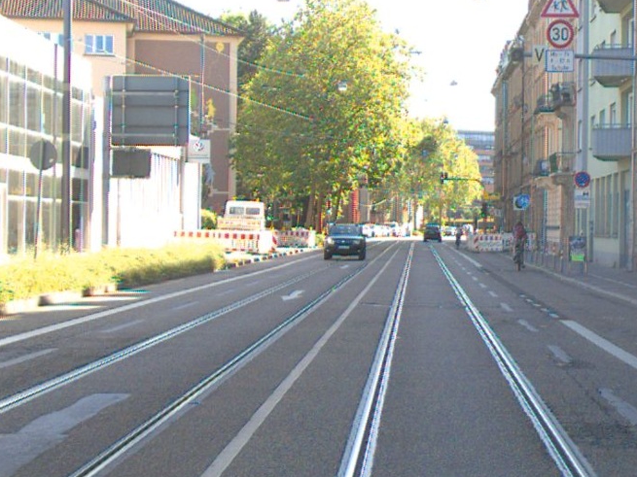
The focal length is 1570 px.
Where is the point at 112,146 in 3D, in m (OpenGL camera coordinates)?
(-7.82, 3.38, -61.20)

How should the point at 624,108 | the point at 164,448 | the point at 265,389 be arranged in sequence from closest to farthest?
the point at 164,448 < the point at 265,389 < the point at 624,108

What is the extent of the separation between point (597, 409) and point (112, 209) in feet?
160

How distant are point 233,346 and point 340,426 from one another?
7876 mm

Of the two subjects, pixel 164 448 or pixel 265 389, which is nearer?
pixel 164 448

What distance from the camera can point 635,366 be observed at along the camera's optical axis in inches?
695

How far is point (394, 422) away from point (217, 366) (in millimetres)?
4717

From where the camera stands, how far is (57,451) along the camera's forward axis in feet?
34.9

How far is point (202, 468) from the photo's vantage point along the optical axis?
1000 centimetres

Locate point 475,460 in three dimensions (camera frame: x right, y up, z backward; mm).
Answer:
(1041, -1406, -10381)

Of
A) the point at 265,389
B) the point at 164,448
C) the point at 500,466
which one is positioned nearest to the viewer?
the point at 500,466

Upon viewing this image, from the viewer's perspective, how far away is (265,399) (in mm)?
13804

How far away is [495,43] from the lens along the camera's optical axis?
1481 inches

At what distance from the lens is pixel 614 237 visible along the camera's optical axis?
61098 mm

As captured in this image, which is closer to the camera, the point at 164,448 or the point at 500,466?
the point at 500,466

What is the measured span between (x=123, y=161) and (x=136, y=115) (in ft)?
5.91

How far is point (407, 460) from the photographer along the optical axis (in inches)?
411

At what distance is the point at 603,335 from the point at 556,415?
1053 centimetres

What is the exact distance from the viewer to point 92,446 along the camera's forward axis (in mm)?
10950

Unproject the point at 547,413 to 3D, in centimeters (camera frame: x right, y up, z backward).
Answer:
(193, -142, -1323)

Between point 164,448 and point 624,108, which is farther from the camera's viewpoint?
point 624,108

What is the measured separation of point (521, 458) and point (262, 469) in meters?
1.86

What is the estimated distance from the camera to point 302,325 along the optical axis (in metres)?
24.0
